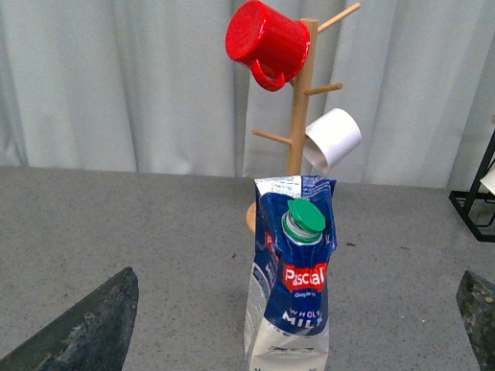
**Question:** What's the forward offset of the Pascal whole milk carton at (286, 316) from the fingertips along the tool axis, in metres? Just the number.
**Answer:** 0.130

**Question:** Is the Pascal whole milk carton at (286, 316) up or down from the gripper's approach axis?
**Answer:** down

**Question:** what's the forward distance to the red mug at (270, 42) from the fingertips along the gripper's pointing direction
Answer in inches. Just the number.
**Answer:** 14.0

